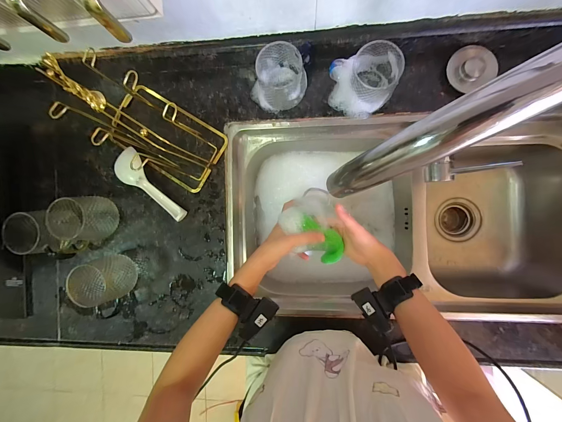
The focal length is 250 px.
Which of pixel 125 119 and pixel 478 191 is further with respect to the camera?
pixel 478 191

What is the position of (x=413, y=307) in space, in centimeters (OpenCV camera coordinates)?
(19.1, 13.9, 36.5)

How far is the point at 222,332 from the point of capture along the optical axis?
373 millimetres

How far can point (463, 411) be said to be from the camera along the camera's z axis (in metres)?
0.292

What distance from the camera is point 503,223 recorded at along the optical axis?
0.626m

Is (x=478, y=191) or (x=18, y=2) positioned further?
(x=478, y=191)

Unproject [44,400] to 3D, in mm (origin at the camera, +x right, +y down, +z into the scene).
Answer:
(-1279, 1026, 1375)

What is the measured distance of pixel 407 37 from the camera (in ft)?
1.470

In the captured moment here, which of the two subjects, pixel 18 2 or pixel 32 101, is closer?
pixel 18 2

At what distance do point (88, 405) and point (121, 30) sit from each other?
1.814 metres

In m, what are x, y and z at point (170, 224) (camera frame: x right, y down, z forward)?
(-0.226, 0.028, 0.518)

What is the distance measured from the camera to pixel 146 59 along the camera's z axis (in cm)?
49.1

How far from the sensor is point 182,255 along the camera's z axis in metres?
0.522

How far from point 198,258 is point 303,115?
35.6 cm

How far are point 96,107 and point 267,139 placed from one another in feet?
0.962

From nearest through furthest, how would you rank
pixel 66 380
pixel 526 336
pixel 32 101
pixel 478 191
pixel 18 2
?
pixel 18 2
pixel 526 336
pixel 32 101
pixel 478 191
pixel 66 380

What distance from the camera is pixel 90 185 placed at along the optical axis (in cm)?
53.9

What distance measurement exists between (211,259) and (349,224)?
0.941 feet

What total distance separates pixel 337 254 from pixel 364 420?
25.6 centimetres

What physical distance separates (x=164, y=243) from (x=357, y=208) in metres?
0.448

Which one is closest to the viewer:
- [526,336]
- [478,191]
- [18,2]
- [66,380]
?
[18,2]

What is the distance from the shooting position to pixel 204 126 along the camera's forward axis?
0.517 meters

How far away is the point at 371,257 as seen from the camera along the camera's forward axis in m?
0.422
